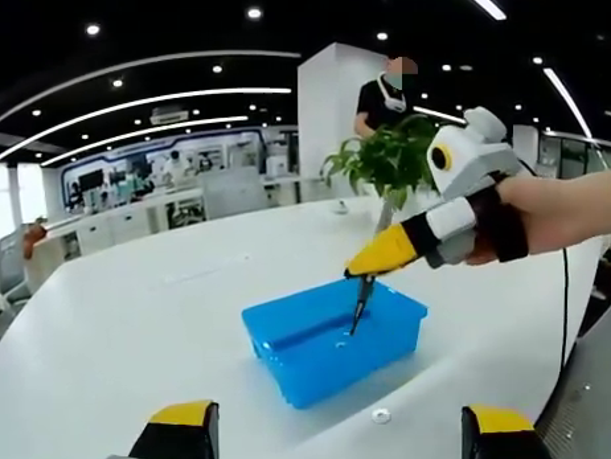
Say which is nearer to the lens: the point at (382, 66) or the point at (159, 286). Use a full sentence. Of the point at (159, 286) and the point at (382, 66), the one nearer the lens is the point at (159, 286).
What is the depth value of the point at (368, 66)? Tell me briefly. The point at (368, 66) is at a depth of 9.3 ft.
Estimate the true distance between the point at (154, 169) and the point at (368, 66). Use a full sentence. The vector from the point at (154, 169) to the point at (368, 66) has a length of 12.6 ft.
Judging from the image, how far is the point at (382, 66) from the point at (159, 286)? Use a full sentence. The vector from the point at (382, 66) to the point at (159, 286) has a length of 11.1 ft.
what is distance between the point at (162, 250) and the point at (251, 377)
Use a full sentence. From the point at (162, 250) to the point at (251, 377) it is 2.0 ft.
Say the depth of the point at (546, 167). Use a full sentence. Along the camera's viewing axis, the point at (546, 167) is 12.0 ft out.
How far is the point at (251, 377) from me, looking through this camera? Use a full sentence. The distance from the camera to the point at (251, 377) is 0.8 ft.
